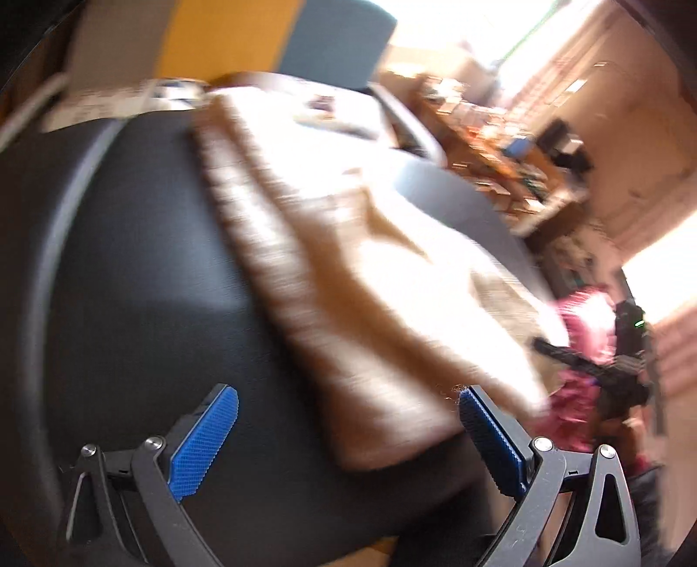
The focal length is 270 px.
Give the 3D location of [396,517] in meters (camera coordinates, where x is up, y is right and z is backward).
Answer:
(-0.172, 0.040, -0.166)

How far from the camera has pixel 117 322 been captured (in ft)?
0.449

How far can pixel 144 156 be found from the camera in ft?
0.650

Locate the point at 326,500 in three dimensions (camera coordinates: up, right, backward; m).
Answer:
(-0.137, -0.014, -0.154)

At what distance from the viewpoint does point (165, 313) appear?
15.9 cm

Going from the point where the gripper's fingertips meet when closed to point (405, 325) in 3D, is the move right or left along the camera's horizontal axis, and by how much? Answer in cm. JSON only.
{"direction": "right", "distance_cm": 3.7}

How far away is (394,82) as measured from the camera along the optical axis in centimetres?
97.7

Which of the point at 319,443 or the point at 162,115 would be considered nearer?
the point at 319,443

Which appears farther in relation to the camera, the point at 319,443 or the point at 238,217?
the point at 238,217

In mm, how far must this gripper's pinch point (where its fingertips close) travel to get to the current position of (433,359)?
68

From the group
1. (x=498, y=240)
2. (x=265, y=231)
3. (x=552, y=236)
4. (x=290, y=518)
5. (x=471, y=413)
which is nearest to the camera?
(x=471, y=413)

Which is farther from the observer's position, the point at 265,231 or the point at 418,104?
the point at 418,104

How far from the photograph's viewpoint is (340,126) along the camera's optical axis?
25.41 inches

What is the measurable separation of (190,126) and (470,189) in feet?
2.033

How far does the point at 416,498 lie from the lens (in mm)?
181

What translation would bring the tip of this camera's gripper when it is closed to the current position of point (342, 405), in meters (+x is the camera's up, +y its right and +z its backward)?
(-0.030, -0.003, -0.037)

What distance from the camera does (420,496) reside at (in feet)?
0.603

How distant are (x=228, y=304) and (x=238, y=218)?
2.99 inches

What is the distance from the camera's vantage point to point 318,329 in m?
0.179

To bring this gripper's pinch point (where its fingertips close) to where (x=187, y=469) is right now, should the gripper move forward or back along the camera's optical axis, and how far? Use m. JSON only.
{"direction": "back", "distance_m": 0.069}

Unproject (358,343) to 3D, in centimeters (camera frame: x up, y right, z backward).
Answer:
(-2.5, 0.7, -17.5)

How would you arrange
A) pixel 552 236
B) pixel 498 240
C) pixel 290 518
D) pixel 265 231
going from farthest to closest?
pixel 552 236, pixel 498 240, pixel 265 231, pixel 290 518

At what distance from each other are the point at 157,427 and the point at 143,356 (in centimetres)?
4.7

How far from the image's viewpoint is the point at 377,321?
0.173m

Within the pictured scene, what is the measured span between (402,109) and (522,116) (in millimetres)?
1024

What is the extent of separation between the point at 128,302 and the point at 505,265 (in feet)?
1.890

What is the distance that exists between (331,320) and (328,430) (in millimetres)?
80
